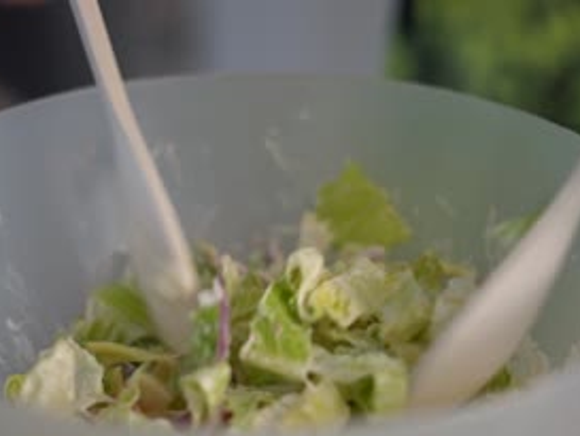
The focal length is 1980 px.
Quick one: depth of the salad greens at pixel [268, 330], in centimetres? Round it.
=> About 71 centimetres from the camera.
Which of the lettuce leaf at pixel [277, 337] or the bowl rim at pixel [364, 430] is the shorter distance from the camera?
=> That's the bowl rim.
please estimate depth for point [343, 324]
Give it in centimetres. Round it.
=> 74 centimetres from the camera.
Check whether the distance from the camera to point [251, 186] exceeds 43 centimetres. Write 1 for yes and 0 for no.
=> 1
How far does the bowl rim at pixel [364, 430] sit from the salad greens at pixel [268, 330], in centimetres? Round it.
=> The distance is about 14 centimetres.
